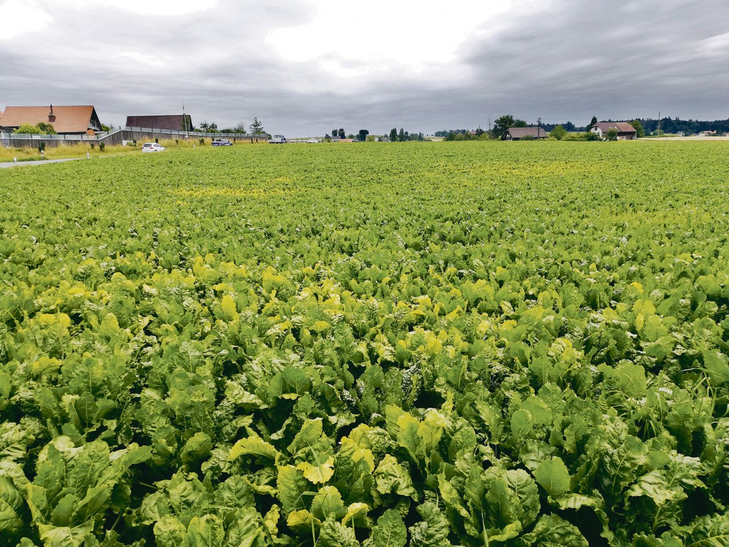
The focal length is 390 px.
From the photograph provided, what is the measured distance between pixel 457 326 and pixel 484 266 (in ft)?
7.82

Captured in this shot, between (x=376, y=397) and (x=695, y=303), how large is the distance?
3.94m

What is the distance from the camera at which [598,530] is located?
202cm

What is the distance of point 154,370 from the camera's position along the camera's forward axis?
9.82 feet

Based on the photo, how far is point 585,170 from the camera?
77.9 ft

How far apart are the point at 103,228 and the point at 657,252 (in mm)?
11117

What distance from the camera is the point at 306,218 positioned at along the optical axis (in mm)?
10312

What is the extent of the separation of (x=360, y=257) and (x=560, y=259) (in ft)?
10.3

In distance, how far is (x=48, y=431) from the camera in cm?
259

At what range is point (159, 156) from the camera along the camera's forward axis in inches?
1486

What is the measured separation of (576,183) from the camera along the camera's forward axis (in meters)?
17.1

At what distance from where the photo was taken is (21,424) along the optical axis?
255 centimetres

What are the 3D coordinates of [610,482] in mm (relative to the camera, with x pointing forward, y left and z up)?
(2043, -1276, -1084)

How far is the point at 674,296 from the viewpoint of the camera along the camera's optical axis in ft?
13.9

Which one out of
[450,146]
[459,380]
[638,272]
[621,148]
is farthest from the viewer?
[450,146]

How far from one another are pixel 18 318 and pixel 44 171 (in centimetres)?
2517

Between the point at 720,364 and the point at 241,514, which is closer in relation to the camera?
the point at 241,514

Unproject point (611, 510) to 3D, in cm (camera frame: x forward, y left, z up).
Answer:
(203, -127, -122)

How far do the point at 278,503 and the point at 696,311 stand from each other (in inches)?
174

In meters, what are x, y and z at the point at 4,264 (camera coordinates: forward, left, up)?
(5.59, 5.11, 0.13)

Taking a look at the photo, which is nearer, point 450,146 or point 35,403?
point 35,403

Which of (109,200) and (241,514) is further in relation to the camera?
(109,200)

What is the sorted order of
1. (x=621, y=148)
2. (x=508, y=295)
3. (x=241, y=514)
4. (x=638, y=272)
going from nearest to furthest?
(x=241, y=514)
(x=508, y=295)
(x=638, y=272)
(x=621, y=148)
